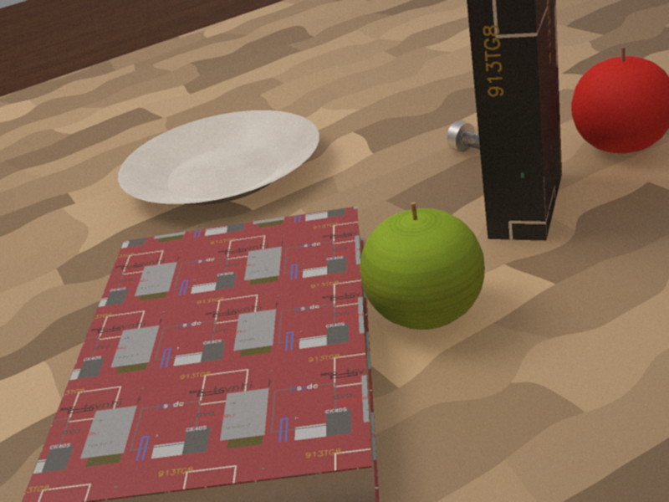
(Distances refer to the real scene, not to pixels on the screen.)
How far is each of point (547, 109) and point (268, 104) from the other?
365 mm

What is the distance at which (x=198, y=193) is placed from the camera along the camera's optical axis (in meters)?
0.696

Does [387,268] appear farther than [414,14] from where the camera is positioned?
No

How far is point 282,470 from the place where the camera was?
39.3 cm

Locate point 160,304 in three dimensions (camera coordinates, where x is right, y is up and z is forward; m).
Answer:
(-0.105, -0.032, 0.527)

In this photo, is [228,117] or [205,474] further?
[228,117]

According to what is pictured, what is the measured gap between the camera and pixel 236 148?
759 millimetres

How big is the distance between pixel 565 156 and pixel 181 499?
1.305 ft

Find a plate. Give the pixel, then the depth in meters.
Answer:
(218, 157), 0.749 meters

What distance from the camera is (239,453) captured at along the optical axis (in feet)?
1.335

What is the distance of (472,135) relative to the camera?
2.211 feet

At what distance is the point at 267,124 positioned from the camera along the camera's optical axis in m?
0.767

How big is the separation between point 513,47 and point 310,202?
0.217m

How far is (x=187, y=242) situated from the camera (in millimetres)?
586

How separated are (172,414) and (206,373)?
32 millimetres

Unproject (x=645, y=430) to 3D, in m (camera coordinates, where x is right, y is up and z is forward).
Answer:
(0.146, -0.084, 0.412)

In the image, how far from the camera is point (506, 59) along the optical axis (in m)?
0.505

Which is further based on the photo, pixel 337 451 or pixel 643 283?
pixel 643 283
